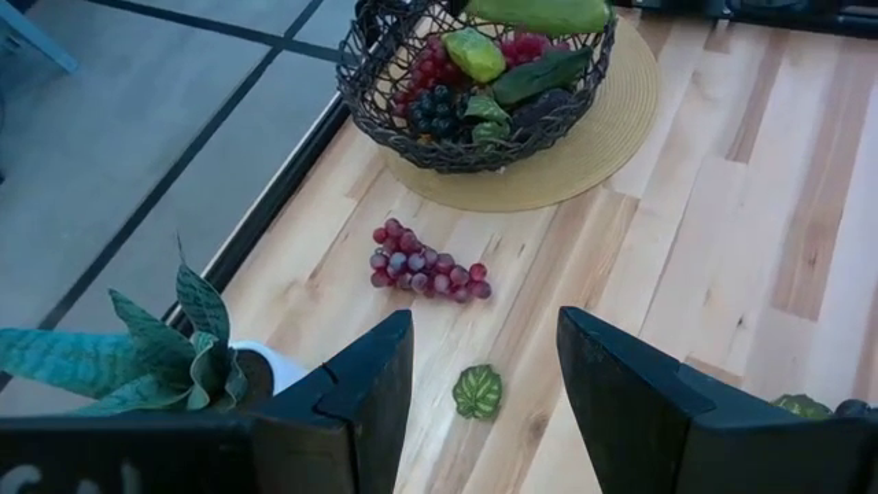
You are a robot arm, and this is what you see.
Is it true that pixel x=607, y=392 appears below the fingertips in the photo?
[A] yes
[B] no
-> [A] yes
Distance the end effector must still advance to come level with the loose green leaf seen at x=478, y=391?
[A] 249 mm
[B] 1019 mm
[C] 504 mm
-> [A] 249 mm
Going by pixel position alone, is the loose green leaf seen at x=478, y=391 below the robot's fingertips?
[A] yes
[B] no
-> [A] yes
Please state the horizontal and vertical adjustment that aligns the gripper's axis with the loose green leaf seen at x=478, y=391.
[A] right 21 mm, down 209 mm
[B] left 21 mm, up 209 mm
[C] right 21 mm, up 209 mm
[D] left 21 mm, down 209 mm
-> [A] right 21 mm, down 209 mm
